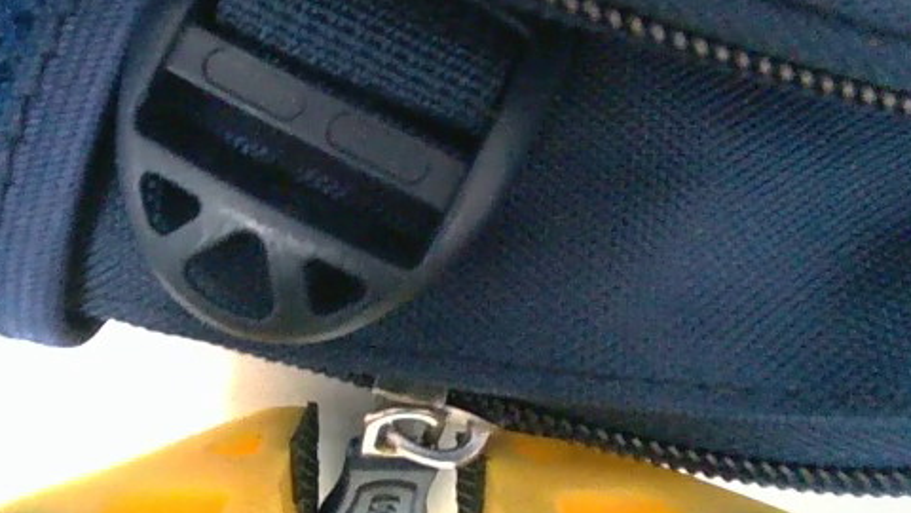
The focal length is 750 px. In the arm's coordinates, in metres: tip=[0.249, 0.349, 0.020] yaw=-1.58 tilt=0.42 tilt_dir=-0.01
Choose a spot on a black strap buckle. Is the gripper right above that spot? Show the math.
Black strap buckle: at (317, 171)
Where the gripper would land: (390, 447)
Gap right in the picture ≈ -0.006 m
Gap up in the picture ≈ 0.036 m
Picture right, in the arm's axes = (cos(yaw), sin(yaw)) = (cos(-1.58), sin(-1.58)) = (-0.009, -1.000)
Picture up, in the arm's axes = (-sin(yaw), cos(yaw)) = (1.000, -0.009)
Move = gap right * picture right + gap up * picture up = -0.006 * (-0.009, -1.000) + 0.036 * (1.000, -0.009) = (0.036, 0.006) m
New position = tip + move = (0.249, 0.349) + (0.036, 0.006) = (0.285, 0.355) m
Length of the move = sqrt(0.036^2 + 0.006^2) = 0.036 m
Lined up (within 0.02 m)? 0.036 >= 0.02, so no
